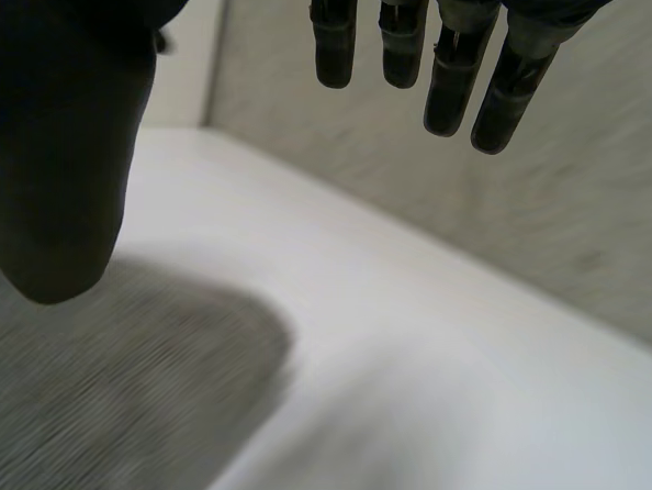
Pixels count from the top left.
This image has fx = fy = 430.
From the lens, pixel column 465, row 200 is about 651 mm away.
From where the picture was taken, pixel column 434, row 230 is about 689 mm away.
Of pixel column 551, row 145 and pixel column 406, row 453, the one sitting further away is pixel column 551, row 145.
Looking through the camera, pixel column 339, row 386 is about 324 mm away.
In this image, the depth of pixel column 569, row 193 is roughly 570 mm.
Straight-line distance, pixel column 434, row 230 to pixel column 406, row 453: 452 mm.
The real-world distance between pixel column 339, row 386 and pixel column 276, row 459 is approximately 85 mm.
